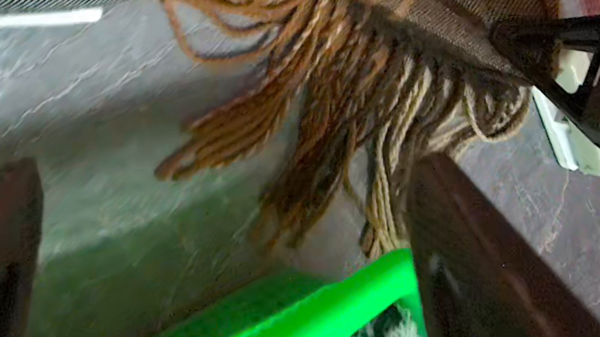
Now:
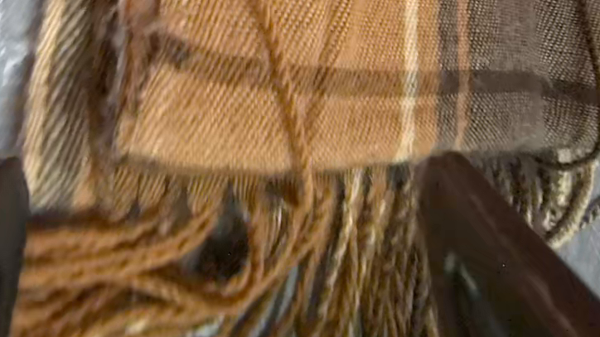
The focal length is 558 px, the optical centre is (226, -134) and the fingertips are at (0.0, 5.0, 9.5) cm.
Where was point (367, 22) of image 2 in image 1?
out of view
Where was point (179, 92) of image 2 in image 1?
out of view
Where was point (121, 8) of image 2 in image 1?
out of view
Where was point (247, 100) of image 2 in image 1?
out of view
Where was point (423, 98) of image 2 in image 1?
out of view
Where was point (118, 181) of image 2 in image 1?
out of view
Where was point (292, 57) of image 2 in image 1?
out of view
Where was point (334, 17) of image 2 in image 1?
out of view
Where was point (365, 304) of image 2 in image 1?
[313, 81]
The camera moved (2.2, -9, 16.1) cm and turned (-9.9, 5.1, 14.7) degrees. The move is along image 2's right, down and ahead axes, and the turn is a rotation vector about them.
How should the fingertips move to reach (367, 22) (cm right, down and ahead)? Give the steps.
Same point in image 1: out of view, so can't triangulate
Depth ~ 20.9 cm
Right of the camera ~ 5.3 cm
Down from the camera ~ 5.5 cm
From the fingertips = (right, down, depth) - fingertips = (5.3, 5.5, 20.9) - (0.0, 5.0, 9.5) = (5.3, 0.5, 11.4) cm
If I closed now, would that point be between the fingertips? no
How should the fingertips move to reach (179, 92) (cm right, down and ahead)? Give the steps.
Same point in image 1: out of view, so can't triangulate
Depth ~ 16.1 cm
Right of the camera ~ -1.4 cm
Down from the camera ~ 6.1 cm
From the fingertips = (right, down, depth) - fingertips = (-1.4, 6.1, 16.1) - (0.0, 5.0, 9.5) = (-1.4, 1.1, 6.6) cm
If I closed now, would that point be between the fingertips? no
